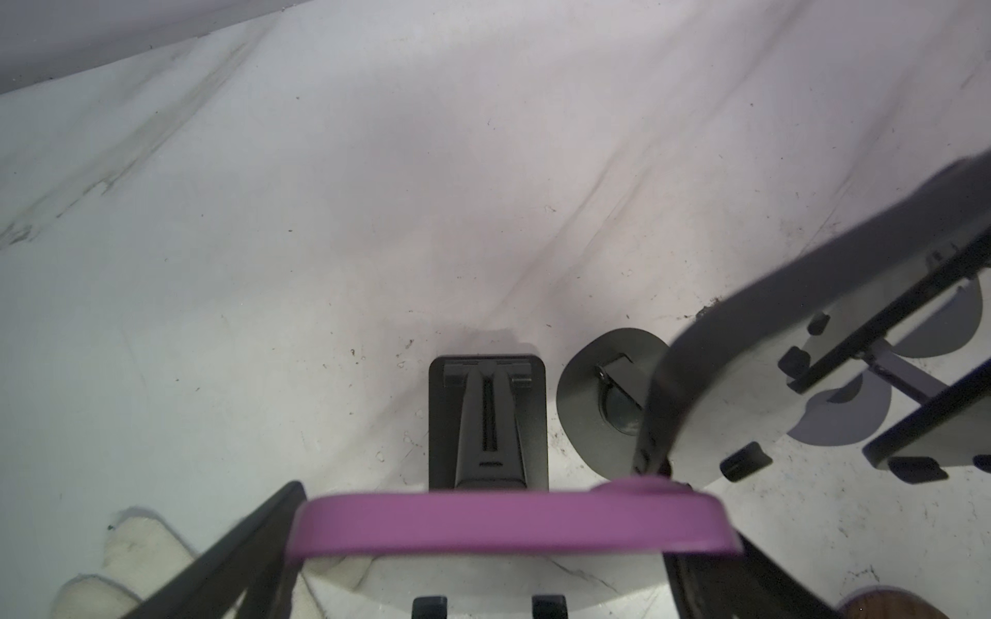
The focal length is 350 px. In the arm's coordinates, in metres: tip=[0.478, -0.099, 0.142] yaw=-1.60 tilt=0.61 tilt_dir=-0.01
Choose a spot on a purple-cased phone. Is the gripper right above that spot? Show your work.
Purple-cased phone: pixel (510, 522)
Where the gripper would land: (489, 469)
Error right in the image ~ 0.004 m
Error up in the image ~ 0.015 m (measured in the arm's xy plane; from this camera angle, the point appears below the landing spot)
Image right, in the arm's axes = (cos(yaw), sin(yaw)) = (cos(-1.60), sin(-1.60)) = (-0.029, -1.000)
Image up, in the arm's axes = (-sin(yaw), cos(yaw)) = (1.000, -0.029)
Move = error right * image right + error up * image up = 0.004 * (-0.029, -1.000) + 0.015 * (1.000, -0.029) = (0.015, -0.004) m
Goal = tip + move = (0.478, -0.099) + (0.015, -0.004) = (0.493, -0.103) m
Length of the move = sqrt(0.015**2 + (-0.004)**2) = 0.016 m
Lined up (within 0.02 m)? 0.016 < 0.02, so yes
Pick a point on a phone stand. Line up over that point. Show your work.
Phone stand: pixel (488, 418)
Where the gripper would land: (489, 469)
Error right in the image ~ 0.000 m
Error up in the image ~ 0.011 m
Image right, in the arm's axes = (cos(yaw), sin(yaw)) = (cos(-1.60), sin(-1.60)) = (-0.029, -1.000)
Image up, in the arm's axes = (-sin(yaw), cos(yaw)) = (1.000, -0.029)
Move = error right * image right + error up * image up = 0.000 * (-0.029, -1.000) + 0.011 * (1.000, -0.029) = (0.011, 0.000) m
Goal = tip + move = (0.478, -0.099) + (0.011, 0.000) = (0.489, -0.099) m
Length of the move = sqrt(0.011**2 + 0.000**2) = 0.011 m
Lined up to begin with (within 0.02 m)? 0.011 < 0.02, so yes
